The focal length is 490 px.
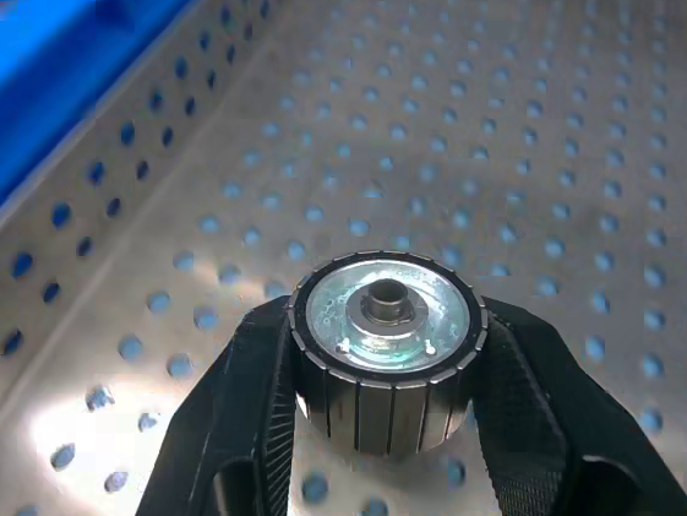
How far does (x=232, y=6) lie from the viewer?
19.2 centimetres

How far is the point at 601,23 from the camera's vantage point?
0.248 meters

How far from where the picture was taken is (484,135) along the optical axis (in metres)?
0.203

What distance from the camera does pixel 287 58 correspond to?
0.220 meters

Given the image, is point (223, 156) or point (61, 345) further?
point (223, 156)

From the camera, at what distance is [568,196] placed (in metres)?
0.187

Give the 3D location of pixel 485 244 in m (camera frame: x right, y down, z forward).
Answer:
(0.050, -0.005, 0.174)

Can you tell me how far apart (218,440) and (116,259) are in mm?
121

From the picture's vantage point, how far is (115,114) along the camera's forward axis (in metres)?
0.147

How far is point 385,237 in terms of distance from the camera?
172 millimetres

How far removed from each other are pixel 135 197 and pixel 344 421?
119 mm

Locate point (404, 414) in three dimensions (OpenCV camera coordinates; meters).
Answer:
(0.010, 0.026, 0.082)

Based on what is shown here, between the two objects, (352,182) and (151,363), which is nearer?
(151,363)

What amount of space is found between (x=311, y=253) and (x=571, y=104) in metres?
0.138

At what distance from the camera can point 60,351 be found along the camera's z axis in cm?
14.4

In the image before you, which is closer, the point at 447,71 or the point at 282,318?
the point at 282,318

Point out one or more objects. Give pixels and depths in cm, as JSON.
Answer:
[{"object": "ridged roller", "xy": [381, 348], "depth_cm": 8.3}]

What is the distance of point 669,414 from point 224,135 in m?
0.180
